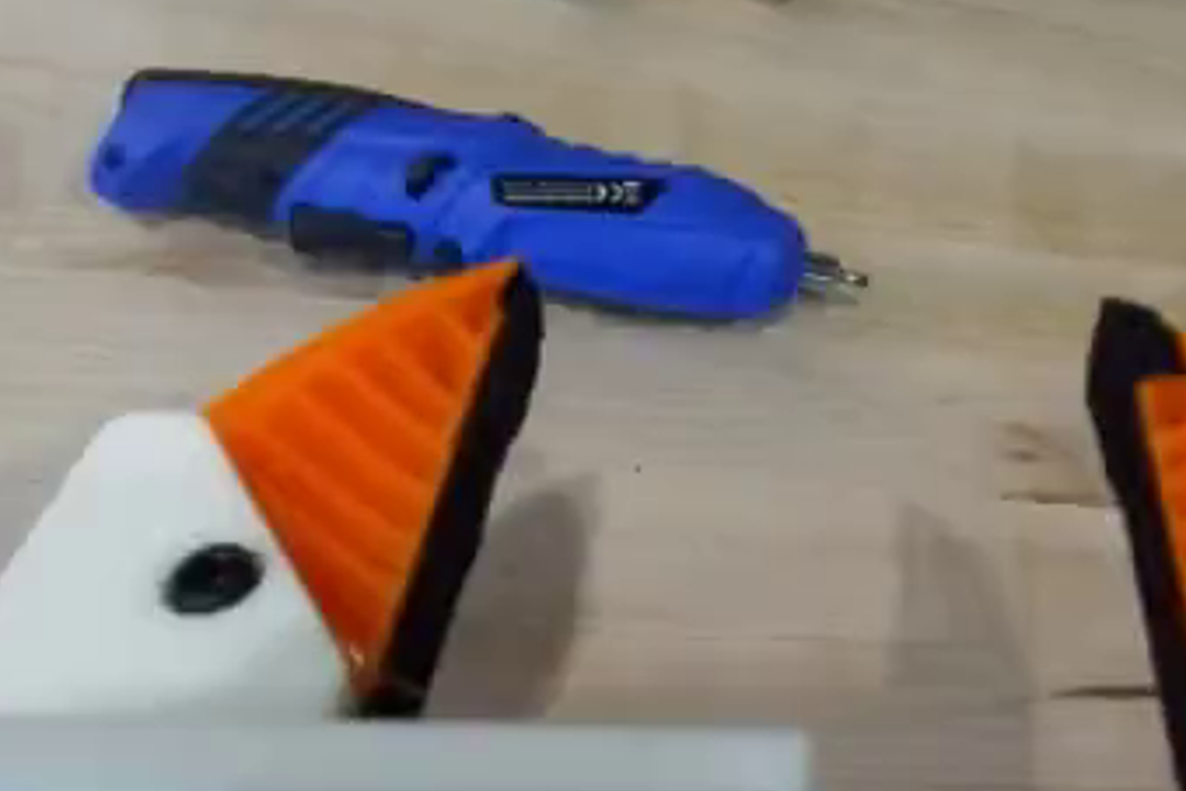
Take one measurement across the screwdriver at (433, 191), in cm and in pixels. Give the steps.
Physical span ≈ 22.0 cm
Opposite edges: (104, 134), (835, 261)
Apparent span = √((835 − 104)² + (261 − 134)²) = 742 px
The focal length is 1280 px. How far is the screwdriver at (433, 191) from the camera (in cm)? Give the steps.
Distance from the camera = focal length × physical span / apparent span = 1280 × 22.0 / 742 = 38.0 cm
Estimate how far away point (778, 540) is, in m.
0.391
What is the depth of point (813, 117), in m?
0.455
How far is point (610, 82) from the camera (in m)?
0.438
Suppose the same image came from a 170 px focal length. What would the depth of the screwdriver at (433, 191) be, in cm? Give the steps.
Distance from the camera = focal length × physical span / apparent span = 170 × 22.0 / 742 = 5.0 cm
